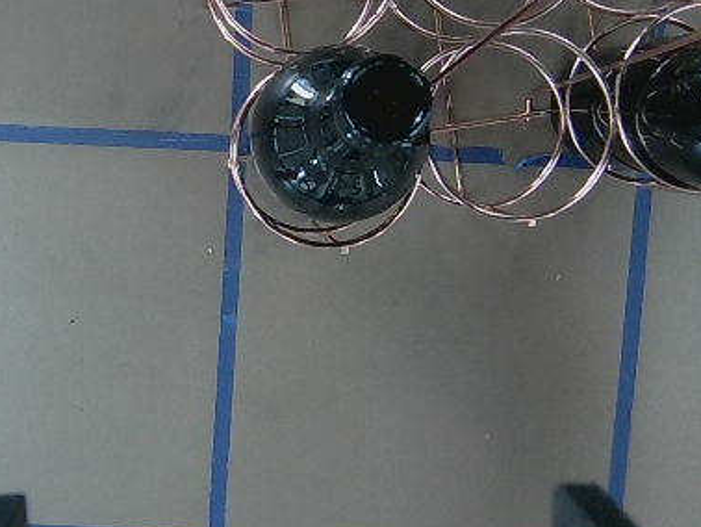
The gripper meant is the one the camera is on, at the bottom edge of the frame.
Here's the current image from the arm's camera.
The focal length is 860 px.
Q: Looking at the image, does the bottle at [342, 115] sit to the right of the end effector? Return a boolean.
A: True
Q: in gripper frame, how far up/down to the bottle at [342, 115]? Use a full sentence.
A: The up/down move of the end effector in its own frame that lines it up with the bottle at [342, 115] is 2.8 inches up.
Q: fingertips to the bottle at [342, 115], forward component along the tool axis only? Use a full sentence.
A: Along the tool axis, the bottle at [342, 115] sits beyond the tool tip by 3.6 inches.
